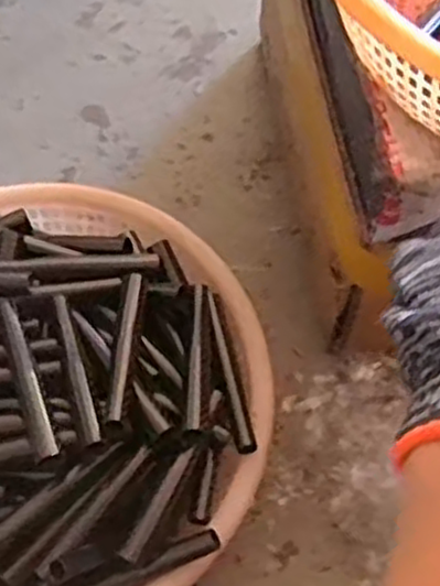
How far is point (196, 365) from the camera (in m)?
0.66
